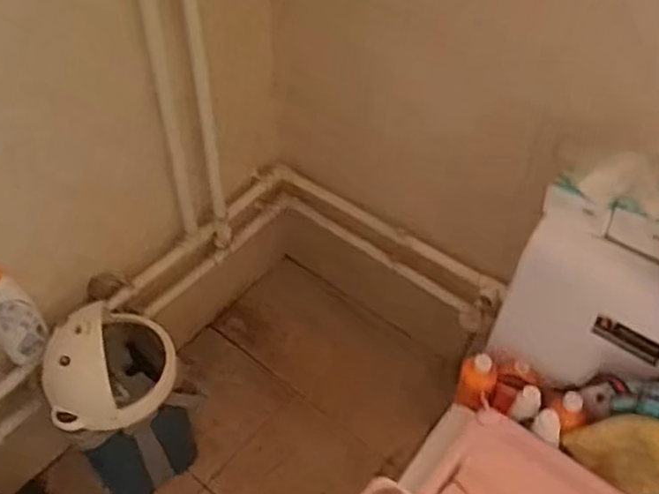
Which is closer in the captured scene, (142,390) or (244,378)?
(142,390)

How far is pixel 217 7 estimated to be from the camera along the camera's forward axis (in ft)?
4.00

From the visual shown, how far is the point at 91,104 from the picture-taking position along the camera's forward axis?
1.14m

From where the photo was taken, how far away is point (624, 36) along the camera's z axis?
3.157 ft

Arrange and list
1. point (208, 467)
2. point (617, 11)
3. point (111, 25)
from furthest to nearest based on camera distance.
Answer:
point (208, 467) → point (111, 25) → point (617, 11)

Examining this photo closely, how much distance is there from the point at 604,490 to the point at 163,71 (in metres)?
0.94

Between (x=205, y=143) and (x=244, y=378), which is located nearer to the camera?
(x=205, y=143)

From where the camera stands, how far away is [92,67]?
3.595 feet

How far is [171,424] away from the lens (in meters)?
1.44

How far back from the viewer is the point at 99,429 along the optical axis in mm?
1141

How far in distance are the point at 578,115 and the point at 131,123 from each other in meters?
0.75

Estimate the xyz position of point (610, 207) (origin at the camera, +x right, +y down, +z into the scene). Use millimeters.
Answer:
(365, -51, 892)

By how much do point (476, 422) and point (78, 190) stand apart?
2.573 ft

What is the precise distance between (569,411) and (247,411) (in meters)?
0.78

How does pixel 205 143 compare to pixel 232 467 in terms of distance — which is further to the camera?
pixel 232 467

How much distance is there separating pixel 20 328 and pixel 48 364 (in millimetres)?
78

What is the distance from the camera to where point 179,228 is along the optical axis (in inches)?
54.53

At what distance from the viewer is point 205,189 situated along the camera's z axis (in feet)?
4.50

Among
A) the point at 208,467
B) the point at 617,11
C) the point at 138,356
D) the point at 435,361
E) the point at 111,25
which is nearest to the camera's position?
the point at 617,11

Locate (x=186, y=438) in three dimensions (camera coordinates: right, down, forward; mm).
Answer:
(-310, 416, 1472)

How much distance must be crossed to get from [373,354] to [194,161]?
2.400 feet

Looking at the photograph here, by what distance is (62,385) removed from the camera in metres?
1.11

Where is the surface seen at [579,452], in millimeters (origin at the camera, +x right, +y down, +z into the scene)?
(370, 305, 1021)
